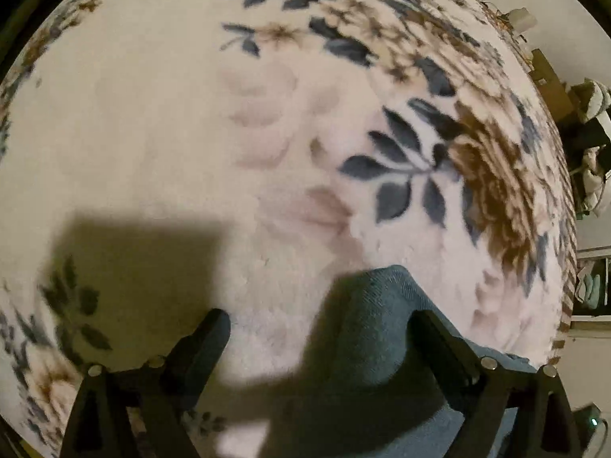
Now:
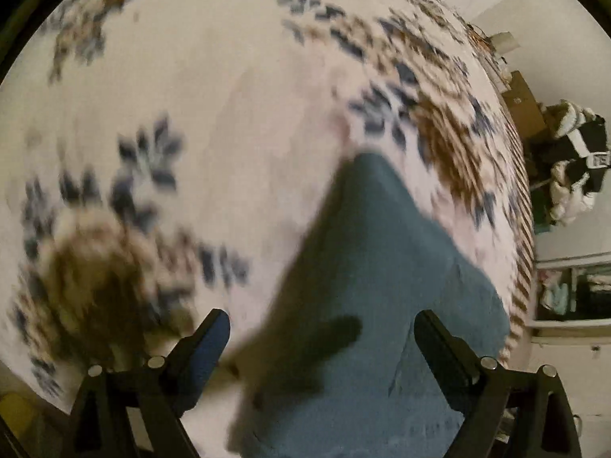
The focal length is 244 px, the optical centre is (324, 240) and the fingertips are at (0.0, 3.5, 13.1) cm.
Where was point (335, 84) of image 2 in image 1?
[317, 125]
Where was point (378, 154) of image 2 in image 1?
[395, 265]
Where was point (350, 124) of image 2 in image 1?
[348, 206]
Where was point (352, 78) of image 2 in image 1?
[350, 103]
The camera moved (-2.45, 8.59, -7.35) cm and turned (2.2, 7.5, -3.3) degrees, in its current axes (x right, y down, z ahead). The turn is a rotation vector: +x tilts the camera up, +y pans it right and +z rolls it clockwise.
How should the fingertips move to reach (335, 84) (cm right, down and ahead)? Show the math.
Same point in image 1: (317, 125)
Lens distortion: too large to triangulate
Estimated depth ≈ 18.6 cm
Right of the camera ≈ 1.0 cm
Down from the camera ≈ -13.9 cm
From the fingertips = (right, down, depth) − fingertips = (1.0, -13.9, 18.6) − (0.0, 3.5, 13.1) = (1.0, -17.4, 5.5) cm
Between the fingers? no
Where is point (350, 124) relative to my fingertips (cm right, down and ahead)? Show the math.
Same point in image 1: (348, 206)
Lens distortion: too large to triangulate
Estimated depth ≈ 18.7 cm
Right of the camera ≈ 2.2 cm
Down from the camera ≈ -9.7 cm
From the fingertips = (right, down, depth) − fingertips = (2.2, -9.7, 18.7) − (0.0, 3.5, 13.1) = (2.2, -13.2, 5.6) cm
Between the fingers? no
